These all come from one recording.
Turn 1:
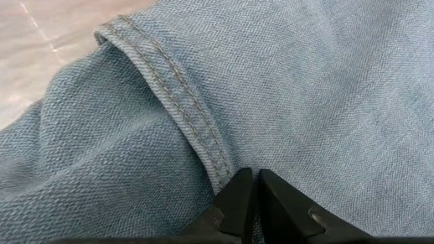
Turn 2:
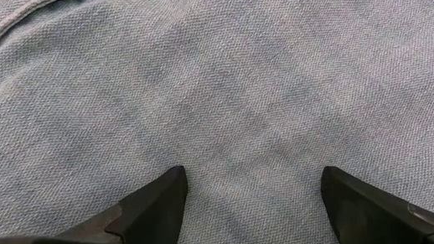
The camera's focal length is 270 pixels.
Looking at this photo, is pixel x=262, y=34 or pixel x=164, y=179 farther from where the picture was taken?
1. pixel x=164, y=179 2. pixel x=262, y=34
2.
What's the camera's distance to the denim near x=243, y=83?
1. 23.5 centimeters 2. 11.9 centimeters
2.
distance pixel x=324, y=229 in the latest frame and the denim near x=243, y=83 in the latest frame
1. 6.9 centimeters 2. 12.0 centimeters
1.
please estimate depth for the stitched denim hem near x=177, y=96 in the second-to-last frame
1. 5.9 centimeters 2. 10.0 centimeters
2.
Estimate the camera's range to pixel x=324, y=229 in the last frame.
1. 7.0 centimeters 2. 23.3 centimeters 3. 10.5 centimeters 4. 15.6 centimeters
3.
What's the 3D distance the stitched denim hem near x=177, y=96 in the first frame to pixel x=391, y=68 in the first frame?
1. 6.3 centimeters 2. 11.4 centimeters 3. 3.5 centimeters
2.
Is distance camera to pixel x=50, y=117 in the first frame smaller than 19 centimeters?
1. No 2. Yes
2.
